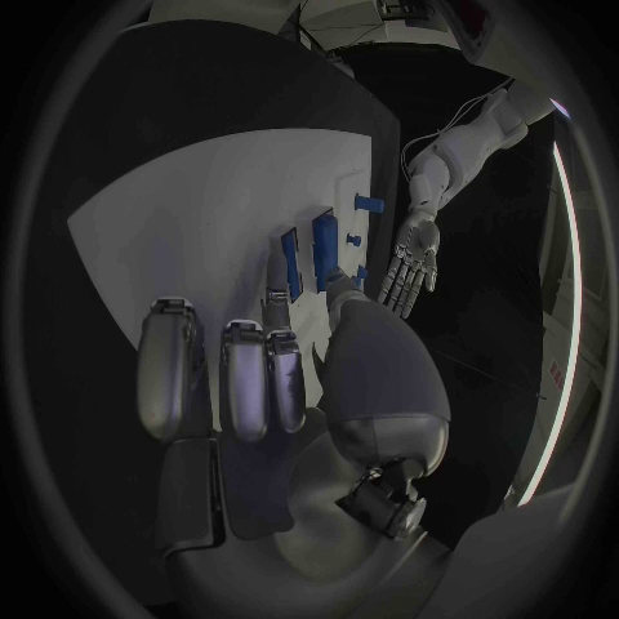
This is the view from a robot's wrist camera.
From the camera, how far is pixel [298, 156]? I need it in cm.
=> approx. 14.3 centimetres
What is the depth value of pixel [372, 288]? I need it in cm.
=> approx. 53.9 centimetres
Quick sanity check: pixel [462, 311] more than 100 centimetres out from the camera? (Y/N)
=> N
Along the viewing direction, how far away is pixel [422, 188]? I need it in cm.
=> approx. 30.2 centimetres
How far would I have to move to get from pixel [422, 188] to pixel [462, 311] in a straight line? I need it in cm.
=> approx. 59.3 centimetres
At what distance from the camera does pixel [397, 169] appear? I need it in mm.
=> approx. 522 millimetres
